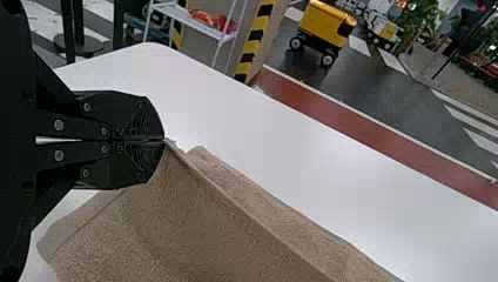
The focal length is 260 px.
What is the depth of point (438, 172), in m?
2.44
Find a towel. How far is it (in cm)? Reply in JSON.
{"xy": [146, 220], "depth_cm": 22.5}
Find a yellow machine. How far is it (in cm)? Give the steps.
Position in the image: (327, 25)
Edges: (299, 22), (344, 45)
Size in pixels = √((344 - 299)² + (45 - 22)²) = 51 px
Actual size ≈ 72.4 cm
Distance from the camera = focal length × actual size / size in pixels = 260 × 72.4 / 51 = 369.1 cm
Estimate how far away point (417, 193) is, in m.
0.43
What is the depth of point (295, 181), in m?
0.34
